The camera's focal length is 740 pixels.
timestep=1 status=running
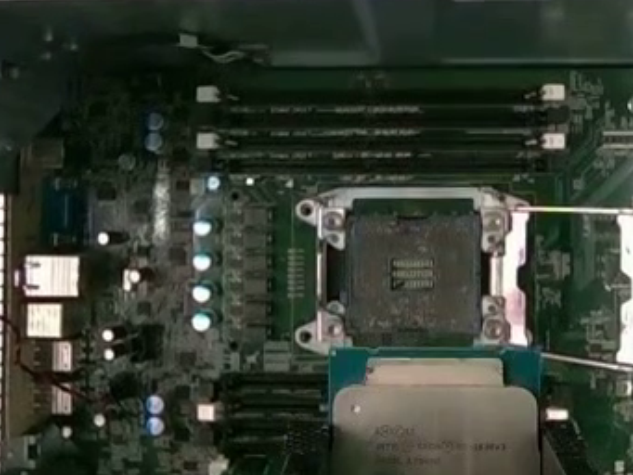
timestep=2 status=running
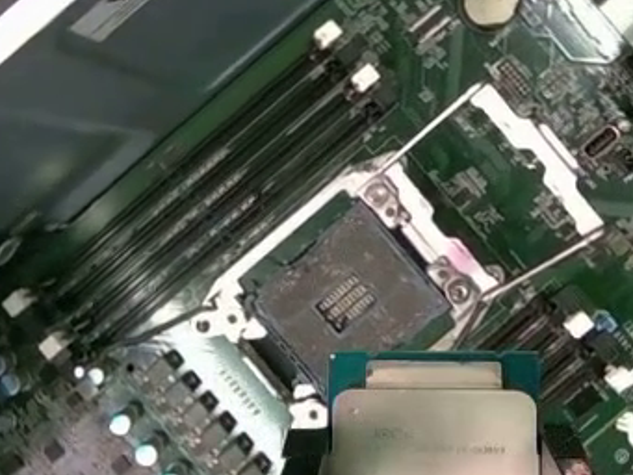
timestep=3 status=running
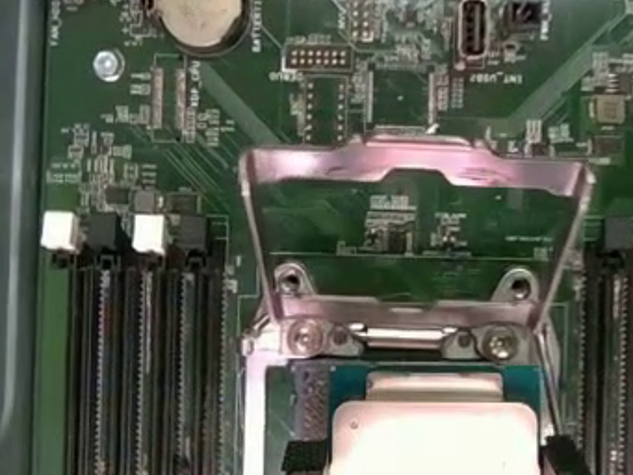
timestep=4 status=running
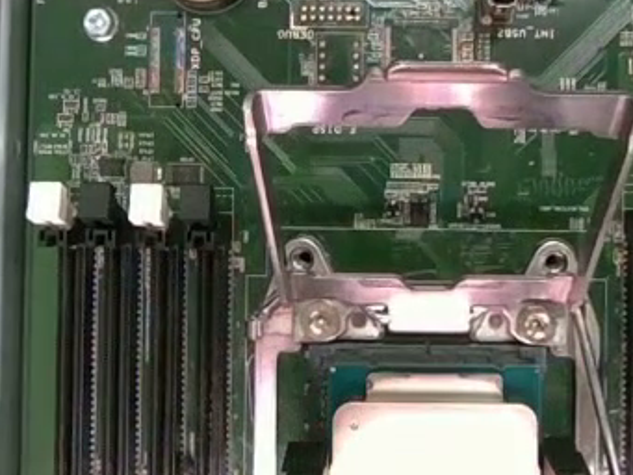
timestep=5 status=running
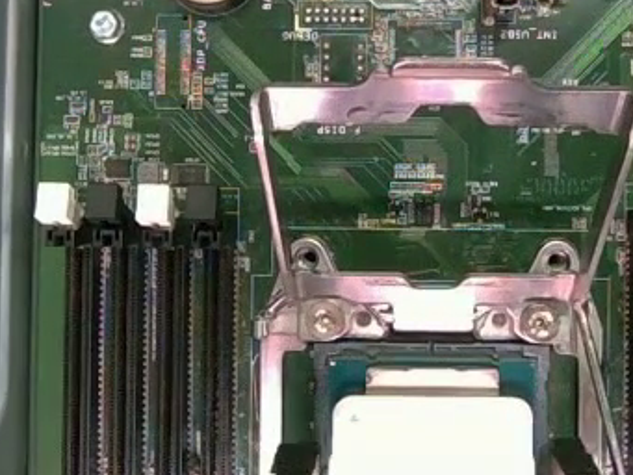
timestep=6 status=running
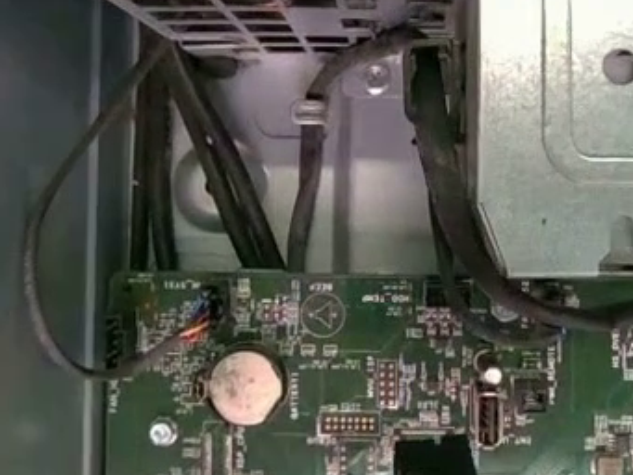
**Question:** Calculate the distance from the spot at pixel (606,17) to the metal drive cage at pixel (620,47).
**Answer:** 0.006m

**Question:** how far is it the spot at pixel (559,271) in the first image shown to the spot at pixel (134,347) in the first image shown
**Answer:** 0.188m

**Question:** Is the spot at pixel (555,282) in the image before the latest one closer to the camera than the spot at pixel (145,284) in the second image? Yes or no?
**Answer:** Yes

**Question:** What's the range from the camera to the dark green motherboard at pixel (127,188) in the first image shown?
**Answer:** 0.341m

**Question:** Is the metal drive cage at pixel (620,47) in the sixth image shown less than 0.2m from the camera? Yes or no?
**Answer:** Yes

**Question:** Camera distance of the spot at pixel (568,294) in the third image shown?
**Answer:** 0.175m

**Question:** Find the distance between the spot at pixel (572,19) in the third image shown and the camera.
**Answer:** 0.172m

